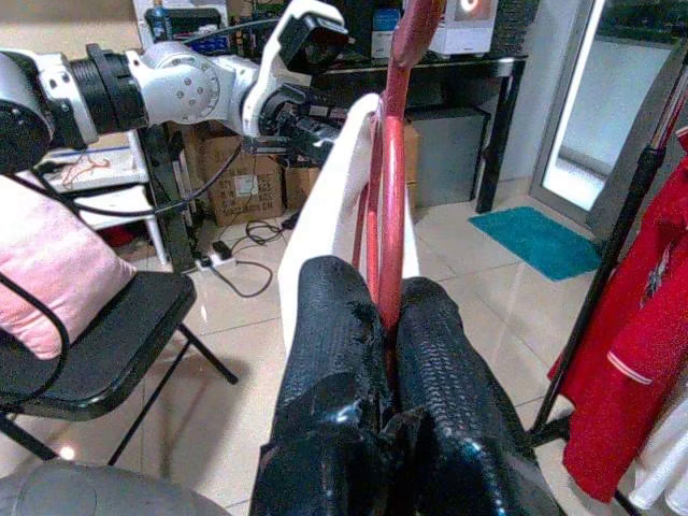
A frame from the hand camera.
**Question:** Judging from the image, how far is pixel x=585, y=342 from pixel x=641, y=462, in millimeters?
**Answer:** 209 mm.

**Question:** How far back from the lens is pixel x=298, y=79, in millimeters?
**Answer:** 336 mm.

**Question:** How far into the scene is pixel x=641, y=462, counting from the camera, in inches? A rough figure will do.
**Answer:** 27 in.

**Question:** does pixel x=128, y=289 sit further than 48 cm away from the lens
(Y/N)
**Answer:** Y.

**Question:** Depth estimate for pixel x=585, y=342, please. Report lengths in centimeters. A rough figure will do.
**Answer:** 81 cm.

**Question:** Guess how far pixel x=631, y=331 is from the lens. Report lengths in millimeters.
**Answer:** 544 mm.

